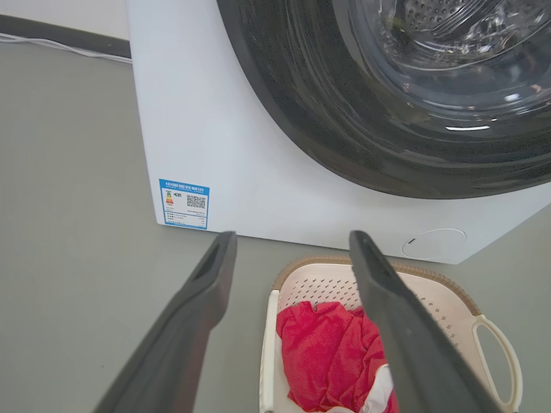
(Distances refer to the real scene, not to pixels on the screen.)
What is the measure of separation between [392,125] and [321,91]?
0.088 metres

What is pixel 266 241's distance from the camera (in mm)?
526

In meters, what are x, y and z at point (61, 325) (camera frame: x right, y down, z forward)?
(-0.289, 0.162, 0.395)

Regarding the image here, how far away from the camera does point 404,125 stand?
0.285 meters

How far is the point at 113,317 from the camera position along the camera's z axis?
41.3cm

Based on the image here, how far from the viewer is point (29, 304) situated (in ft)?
1.320

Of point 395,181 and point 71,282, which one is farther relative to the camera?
point 71,282

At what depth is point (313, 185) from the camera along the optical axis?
389 millimetres

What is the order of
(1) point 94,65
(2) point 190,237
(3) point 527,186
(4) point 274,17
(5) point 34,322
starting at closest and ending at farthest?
(4) point 274,17 < (3) point 527,186 < (5) point 34,322 < (2) point 190,237 < (1) point 94,65

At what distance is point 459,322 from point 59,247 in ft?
2.006

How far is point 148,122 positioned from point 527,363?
2.483 ft

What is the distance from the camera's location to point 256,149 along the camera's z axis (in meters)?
0.346

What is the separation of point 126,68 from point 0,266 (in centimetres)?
55.6

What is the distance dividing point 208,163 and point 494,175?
354mm

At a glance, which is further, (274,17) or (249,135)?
(249,135)

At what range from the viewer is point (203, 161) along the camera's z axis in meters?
0.369

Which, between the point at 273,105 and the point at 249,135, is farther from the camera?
the point at 249,135

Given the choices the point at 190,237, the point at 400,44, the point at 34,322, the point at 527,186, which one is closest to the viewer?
the point at 400,44

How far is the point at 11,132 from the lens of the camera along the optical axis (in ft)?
1.853

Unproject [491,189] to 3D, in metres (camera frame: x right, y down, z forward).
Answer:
(0.270, -0.021, 0.326)

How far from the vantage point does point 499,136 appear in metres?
0.284

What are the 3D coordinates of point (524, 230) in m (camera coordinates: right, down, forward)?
(0.677, 0.068, 0.703)

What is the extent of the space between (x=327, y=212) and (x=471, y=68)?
0.260 m
